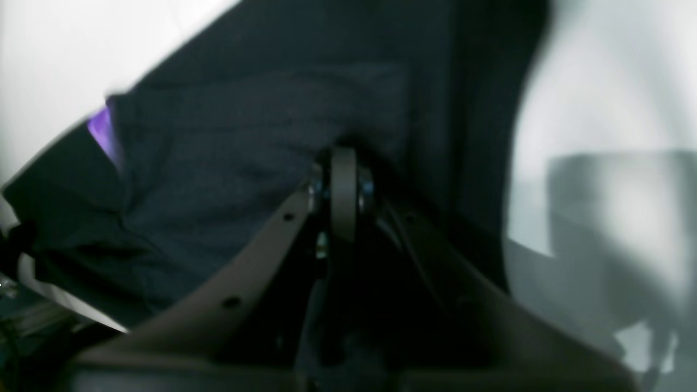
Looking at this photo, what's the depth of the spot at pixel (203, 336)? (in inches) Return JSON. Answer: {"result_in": 1.9}
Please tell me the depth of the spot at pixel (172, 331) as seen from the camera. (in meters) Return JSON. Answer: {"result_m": 0.050}
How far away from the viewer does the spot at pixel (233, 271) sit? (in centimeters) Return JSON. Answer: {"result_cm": 6.5}
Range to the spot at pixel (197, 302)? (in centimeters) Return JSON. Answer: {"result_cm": 5.6}
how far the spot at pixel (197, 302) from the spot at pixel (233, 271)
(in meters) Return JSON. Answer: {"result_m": 0.010}
